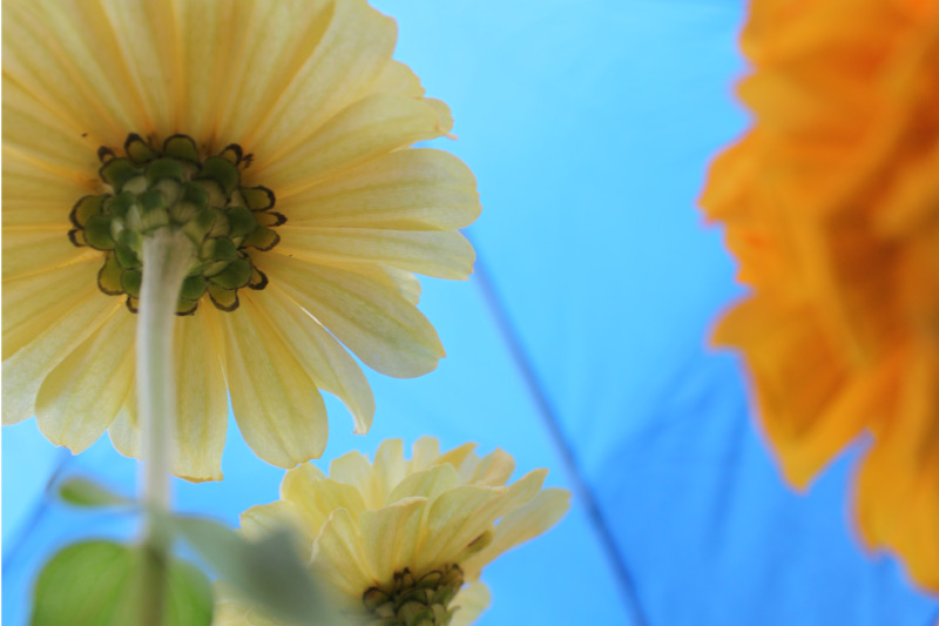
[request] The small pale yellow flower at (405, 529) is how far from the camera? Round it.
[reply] It's about 16cm away.
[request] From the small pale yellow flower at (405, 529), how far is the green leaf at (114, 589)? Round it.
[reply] Roughly 5cm in a straight line.
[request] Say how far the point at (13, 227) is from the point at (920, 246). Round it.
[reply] roughly 9cm
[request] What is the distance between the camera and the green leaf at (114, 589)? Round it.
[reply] Somewhere near 12cm.
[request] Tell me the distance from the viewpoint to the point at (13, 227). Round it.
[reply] That's 14cm.
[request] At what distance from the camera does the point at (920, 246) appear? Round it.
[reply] That's 9cm.
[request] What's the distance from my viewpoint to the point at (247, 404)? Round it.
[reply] Estimated at 15cm.
